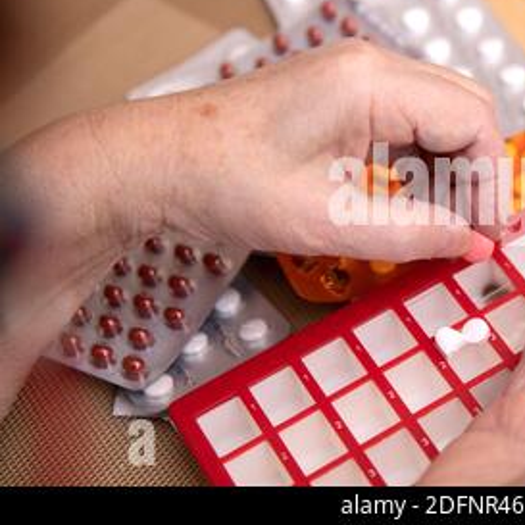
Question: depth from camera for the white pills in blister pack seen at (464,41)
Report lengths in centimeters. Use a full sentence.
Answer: Measured from the camera, the white pills in blister pack seen at (464,41) is 81.1 centimetres away.

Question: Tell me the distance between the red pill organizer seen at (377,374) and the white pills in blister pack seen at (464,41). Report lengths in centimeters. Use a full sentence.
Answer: The distance separating the red pill organizer seen at (377,374) and the white pills in blister pack seen at (464,41) is roughly 19.1 centimetres.

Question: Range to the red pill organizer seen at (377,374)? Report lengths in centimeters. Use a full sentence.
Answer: The red pill organizer seen at (377,374) has a depth from the camera of 69.1 centimetres.

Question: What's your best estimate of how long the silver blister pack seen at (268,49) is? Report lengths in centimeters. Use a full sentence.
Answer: The real-world length of the silver blister pack seen at (268,49) comes to approximately 11.5 centimetres.

